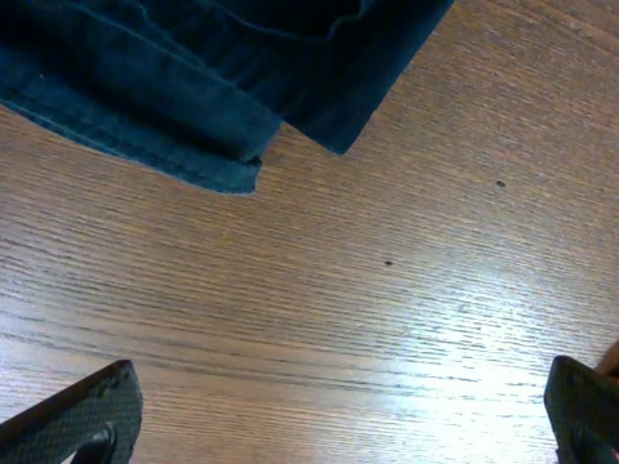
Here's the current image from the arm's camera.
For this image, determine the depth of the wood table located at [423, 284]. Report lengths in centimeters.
Somewhere near 17.0 cm.
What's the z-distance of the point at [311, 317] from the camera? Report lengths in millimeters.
Maybe 172 mm.
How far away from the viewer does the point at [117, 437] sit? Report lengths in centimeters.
Somewhere near 9.0 cm.
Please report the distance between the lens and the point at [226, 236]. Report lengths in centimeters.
Close to 15.6 cm.
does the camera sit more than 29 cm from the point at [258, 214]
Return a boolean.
false
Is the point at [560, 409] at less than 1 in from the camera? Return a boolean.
false
